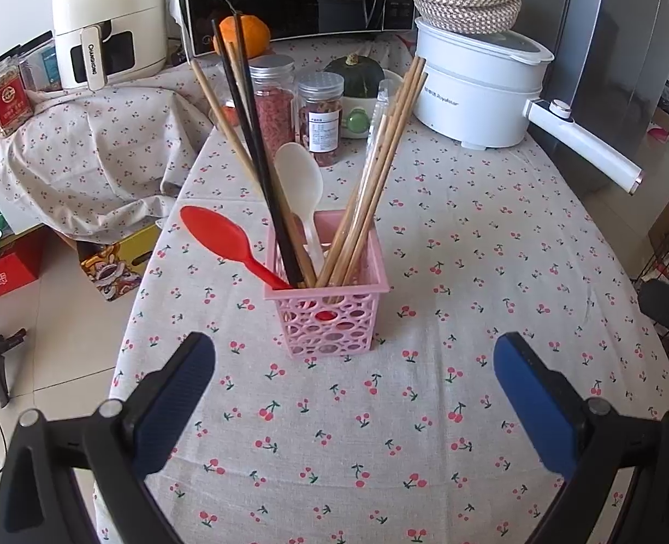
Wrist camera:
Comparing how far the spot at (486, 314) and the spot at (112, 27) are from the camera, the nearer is the spot at (486, 314).
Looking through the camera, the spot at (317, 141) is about 0.41 metres away.
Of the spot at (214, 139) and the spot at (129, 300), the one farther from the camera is the spot at (129, 300).
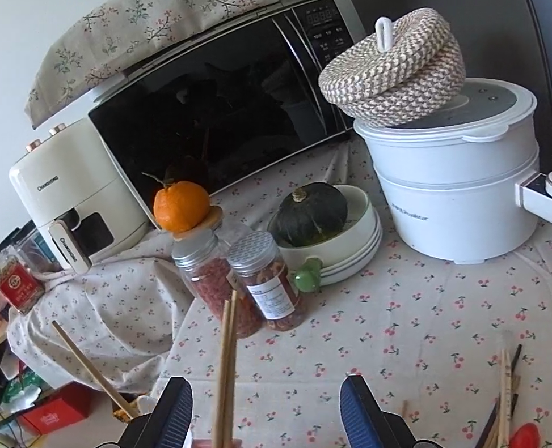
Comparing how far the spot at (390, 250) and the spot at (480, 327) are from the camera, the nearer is the spot at (480, 327).
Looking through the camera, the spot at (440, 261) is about 0.42 metres away.
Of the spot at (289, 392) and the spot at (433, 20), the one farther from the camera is the spot at (289, 392).
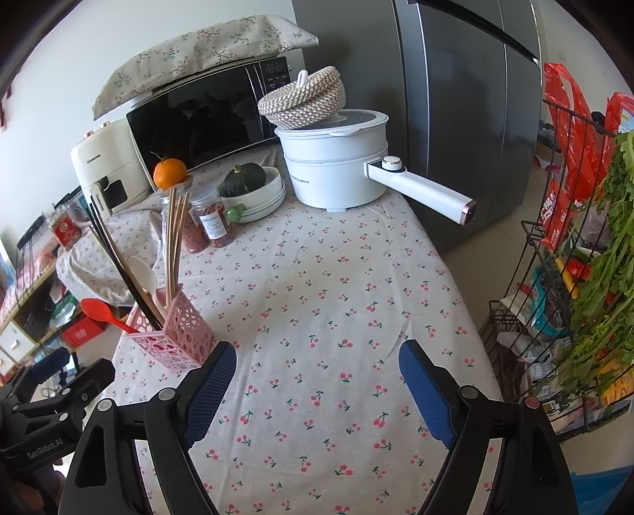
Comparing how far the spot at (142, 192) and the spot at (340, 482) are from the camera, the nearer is the spot at (340, 482).
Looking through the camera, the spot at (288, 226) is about 0.49 metres away.
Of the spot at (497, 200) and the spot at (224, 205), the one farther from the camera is the spot at (497, 200).
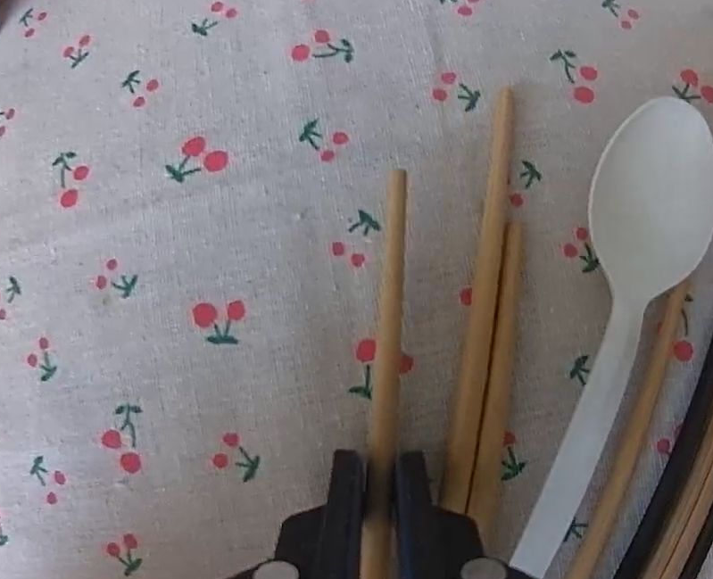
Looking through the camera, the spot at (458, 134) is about 0.14 metres away.
